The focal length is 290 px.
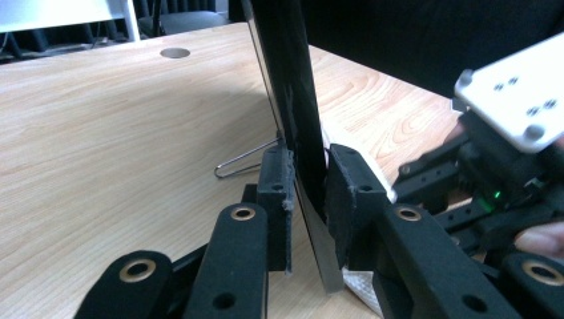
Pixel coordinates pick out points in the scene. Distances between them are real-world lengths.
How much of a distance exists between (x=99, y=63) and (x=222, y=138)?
27.2 cm

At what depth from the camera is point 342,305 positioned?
0.195m

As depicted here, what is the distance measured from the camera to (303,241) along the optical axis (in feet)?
0.756

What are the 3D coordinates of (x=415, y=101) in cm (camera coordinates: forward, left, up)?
(45.0, -20.8, 9.2)

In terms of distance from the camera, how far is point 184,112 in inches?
14.12

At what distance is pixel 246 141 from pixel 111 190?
0.463ft

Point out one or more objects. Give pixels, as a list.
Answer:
- wire stand (246, 160)

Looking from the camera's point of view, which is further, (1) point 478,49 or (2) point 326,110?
(1) point 478,49

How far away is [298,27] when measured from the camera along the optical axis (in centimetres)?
8.1

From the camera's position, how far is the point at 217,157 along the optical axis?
29.9 cm

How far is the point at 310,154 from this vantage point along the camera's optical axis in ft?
0.326

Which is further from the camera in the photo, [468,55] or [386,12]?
[386,12]

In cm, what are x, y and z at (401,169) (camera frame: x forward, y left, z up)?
(20.6, -8.5, -0.7)

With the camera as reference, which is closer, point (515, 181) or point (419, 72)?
point (515, 181)

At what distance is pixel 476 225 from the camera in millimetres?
158

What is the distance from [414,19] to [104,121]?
1206 millimetres

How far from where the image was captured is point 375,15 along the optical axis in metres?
1.234

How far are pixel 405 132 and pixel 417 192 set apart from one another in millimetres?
206
